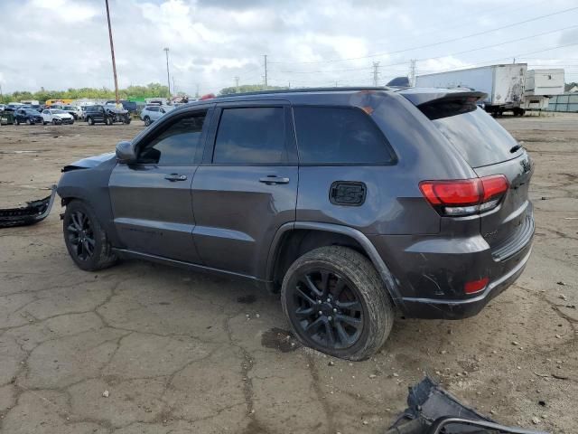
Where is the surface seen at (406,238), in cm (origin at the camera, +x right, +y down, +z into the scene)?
(70, 13, 281)

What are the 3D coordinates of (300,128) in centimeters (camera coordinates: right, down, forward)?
(8, -62, 333)

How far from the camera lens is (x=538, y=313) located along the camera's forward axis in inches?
149

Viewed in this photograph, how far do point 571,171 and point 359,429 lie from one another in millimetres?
9925

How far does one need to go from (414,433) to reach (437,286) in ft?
2.92

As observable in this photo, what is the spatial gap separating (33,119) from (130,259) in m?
47.6

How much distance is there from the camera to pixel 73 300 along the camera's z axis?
428 centimetres

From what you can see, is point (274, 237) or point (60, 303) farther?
point (60, 303)

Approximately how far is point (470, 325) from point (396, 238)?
1303 millimetres

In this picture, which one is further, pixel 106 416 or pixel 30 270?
pixel 30 270

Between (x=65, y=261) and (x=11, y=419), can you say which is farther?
(x=65, y=261)

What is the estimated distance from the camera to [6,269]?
5094 millimetres

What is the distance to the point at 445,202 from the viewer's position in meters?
2.71

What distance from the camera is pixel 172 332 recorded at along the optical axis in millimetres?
3674

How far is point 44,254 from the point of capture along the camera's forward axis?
5609mm

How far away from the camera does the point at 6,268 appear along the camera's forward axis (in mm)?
5121

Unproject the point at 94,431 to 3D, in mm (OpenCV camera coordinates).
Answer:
(-1064, 1172, 2586)

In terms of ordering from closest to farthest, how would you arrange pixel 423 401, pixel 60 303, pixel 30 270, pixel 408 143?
1. pixel 423 401
2. pixel 408 143
3. pixel 60 303
4. pixel 30 270

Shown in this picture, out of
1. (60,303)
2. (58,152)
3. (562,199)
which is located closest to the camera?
(60,303)

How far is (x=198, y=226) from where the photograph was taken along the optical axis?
3863 mm

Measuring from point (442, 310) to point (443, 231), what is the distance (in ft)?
1.64

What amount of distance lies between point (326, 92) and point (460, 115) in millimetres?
921

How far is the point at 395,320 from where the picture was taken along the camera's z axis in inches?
148
